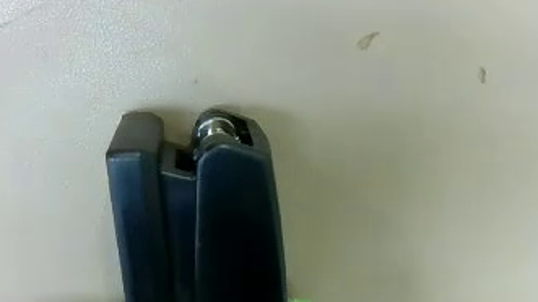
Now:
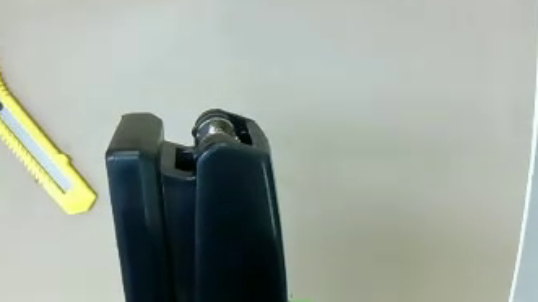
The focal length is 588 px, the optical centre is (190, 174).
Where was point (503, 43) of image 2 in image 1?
out of view
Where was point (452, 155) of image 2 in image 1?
out of view
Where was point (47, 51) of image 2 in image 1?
out of view
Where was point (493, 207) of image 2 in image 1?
out of view
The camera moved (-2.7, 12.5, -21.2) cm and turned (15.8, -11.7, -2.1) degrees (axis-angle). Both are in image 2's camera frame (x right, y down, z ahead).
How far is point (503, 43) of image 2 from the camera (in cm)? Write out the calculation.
In image 1: out of view, so can't triangulate
Depth ≈ 32.4 cm
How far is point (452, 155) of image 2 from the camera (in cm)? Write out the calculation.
In image 1: out of view, so can't triangulate
Depth ≈ 33.6 cm
